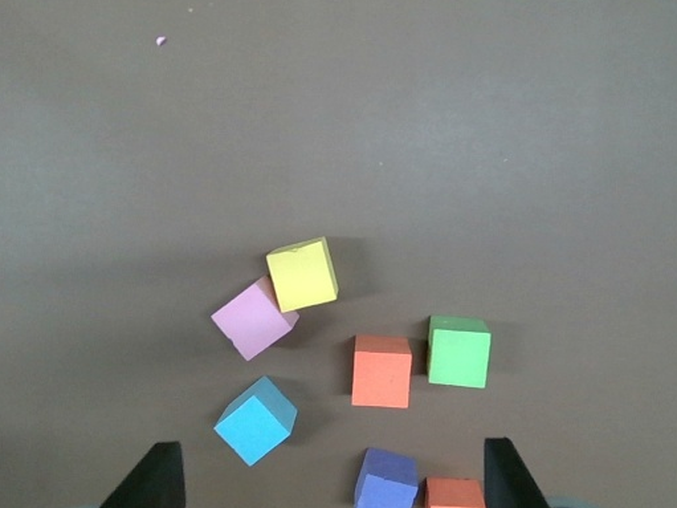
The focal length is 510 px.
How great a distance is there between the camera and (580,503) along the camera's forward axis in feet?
1.921

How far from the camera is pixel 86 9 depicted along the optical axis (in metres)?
0.563

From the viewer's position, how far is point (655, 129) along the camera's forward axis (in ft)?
1.769

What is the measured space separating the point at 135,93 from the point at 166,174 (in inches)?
3.62

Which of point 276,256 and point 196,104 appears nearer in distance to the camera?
point 276,256

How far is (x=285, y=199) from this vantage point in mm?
577

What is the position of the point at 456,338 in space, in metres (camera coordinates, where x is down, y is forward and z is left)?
(0.089, 0.528, -0.123)

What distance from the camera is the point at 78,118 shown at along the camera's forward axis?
0.579 m

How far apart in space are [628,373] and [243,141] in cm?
51.6

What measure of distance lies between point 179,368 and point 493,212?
1.326 ft

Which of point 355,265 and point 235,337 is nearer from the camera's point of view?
point 235,337

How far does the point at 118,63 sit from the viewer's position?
56.9 cm

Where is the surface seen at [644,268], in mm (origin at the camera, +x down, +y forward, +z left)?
(17, 559, -347)

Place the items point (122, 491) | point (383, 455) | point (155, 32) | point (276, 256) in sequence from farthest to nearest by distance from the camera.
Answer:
point (383, 455) → point (155, 32) → point (276, 256) → point (122, 491)

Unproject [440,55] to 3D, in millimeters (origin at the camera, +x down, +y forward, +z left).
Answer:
(-213, 545, -110)

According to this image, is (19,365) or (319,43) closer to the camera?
(319,43)

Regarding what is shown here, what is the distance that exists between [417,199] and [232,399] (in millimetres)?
319

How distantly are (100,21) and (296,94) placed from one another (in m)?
0.223

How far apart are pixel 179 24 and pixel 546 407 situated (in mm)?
596

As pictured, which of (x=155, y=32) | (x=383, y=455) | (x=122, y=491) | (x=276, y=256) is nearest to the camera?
(x=122, y=491)

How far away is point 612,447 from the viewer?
58.9cm

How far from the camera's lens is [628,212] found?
0.553m

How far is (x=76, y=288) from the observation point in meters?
0.605
